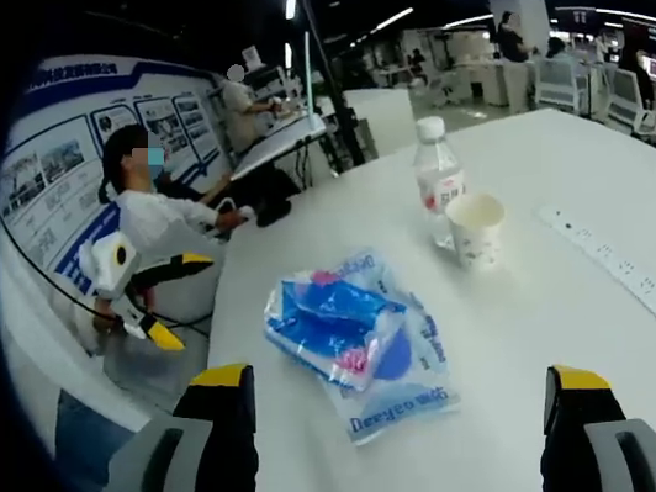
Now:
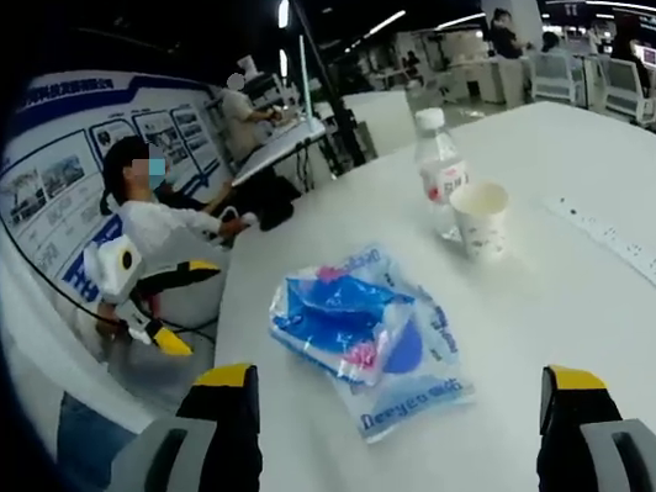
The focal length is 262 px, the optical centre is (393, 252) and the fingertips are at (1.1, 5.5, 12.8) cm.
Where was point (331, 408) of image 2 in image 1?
[322, 411]
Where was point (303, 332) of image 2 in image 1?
[297, 334]
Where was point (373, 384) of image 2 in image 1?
[362, 389]
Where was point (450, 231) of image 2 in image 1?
[446, 238]
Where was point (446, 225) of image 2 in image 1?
[442, 232]
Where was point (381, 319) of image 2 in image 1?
[373, 328]
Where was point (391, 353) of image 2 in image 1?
[381, 360]
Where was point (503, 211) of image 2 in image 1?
[498, 224]
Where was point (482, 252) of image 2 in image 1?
[475, 262]
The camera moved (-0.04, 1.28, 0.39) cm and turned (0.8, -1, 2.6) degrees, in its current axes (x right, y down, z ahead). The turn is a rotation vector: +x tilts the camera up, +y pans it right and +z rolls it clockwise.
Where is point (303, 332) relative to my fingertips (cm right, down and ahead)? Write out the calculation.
In image 1: (297, 334)
Lens distortion: too large to triangulate
Depth by eye ≈ 24.6 cm
Right of the camera ≈ -9.1 cm
Down from the camera ≈ 8.1 cm
From the fingertips = (right, down, depth) - fingertips = (-9.1, 8.1, 24.6) - (1.1, 5.5, 12.8) = (-10.2, 2.6, 11.8) cm
Between the fingers? no
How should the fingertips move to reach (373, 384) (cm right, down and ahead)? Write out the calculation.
In image 1: (362, 389)
Lens distortion: too large to triangulate
Depth by eye ≈ 20.2 cm
Right of the camera ≈ -1.8 cm
Down from the camera ≈ 11.2 cm
From the fingertips = (right, down, depth) - fingertips = (-1.8, 11.2, 20.2) - (1.1, 5.5, 12.8) = (-2.9, 5.7, 7.4) cm
Between the fingers? no
